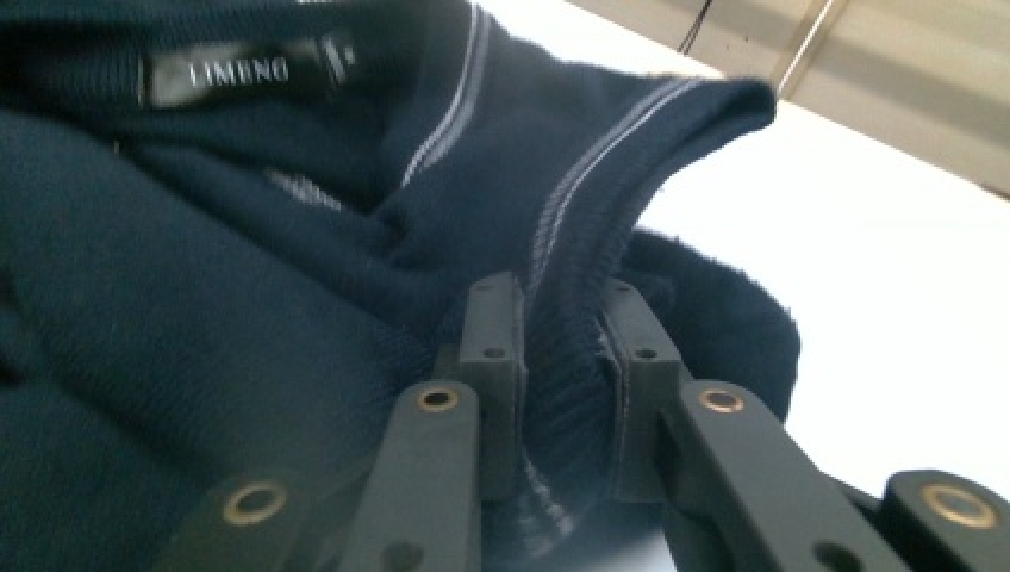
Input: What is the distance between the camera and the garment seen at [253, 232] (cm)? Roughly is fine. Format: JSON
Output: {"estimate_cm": 14}
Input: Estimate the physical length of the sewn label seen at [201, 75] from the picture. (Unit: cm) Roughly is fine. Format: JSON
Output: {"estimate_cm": 7}
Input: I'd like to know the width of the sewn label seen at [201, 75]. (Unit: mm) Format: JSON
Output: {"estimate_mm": 17}
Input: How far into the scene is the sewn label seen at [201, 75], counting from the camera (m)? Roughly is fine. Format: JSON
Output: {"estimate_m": 0.17}
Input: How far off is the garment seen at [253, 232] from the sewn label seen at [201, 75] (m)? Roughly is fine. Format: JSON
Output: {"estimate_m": 0.07}
